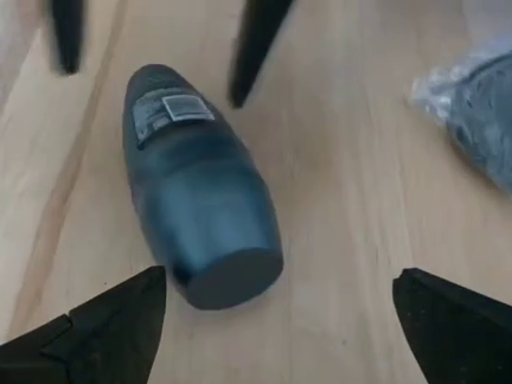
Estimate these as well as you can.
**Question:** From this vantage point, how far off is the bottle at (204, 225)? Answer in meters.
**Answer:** 0.11 meters.

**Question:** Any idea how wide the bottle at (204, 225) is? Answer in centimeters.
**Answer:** 4 centimeters.

